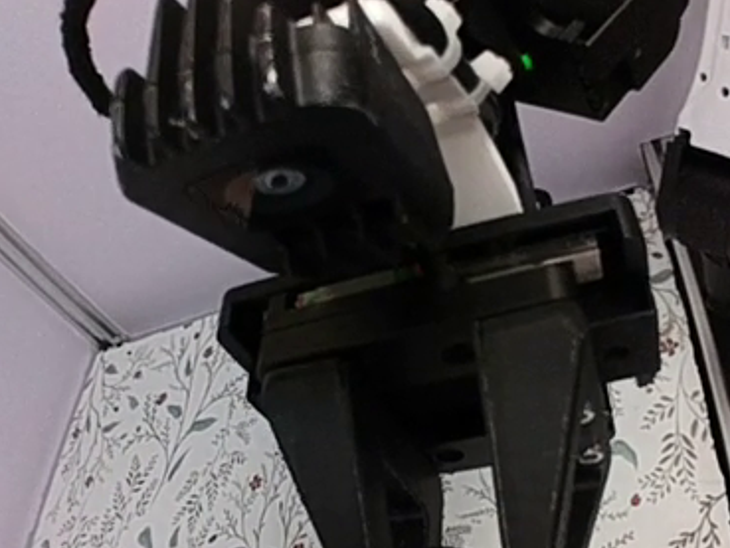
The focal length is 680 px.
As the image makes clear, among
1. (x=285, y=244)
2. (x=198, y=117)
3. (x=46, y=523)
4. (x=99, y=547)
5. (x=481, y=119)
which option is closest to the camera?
(x=198, y=117)

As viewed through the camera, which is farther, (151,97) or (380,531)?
(380,531)

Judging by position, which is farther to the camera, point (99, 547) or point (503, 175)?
point (99, 547)

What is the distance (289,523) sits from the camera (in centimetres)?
52.1

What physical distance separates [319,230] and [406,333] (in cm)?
4.0

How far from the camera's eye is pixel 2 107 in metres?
0.65

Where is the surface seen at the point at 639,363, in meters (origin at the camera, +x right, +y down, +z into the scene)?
(0.067, 0.021, 0.154)

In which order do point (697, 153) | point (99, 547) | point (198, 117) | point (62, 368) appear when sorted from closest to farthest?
point (198, 117) < point (697, 153) < point (99, 547) < point (62, 368)

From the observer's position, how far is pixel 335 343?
0.455 feet

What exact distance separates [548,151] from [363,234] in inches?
22.09

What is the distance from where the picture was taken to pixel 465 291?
13.4 centimetres

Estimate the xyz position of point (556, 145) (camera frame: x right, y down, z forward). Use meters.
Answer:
(0.181, -0.125, 0.619)

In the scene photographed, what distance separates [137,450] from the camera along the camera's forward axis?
67.7cm

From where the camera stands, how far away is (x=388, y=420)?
15.2 centimetres

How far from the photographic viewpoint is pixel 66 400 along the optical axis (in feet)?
2.67

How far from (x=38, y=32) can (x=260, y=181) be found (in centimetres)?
63.2

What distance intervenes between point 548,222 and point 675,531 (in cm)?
32.6

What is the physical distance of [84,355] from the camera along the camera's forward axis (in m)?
0.86

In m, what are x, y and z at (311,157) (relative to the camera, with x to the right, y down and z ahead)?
(-0.007, -0.014, 0.083)

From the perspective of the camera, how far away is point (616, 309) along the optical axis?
5.55 inches

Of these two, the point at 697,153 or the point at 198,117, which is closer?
the point at 198,117

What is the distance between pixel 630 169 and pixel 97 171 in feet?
1.84

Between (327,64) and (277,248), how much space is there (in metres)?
0.04
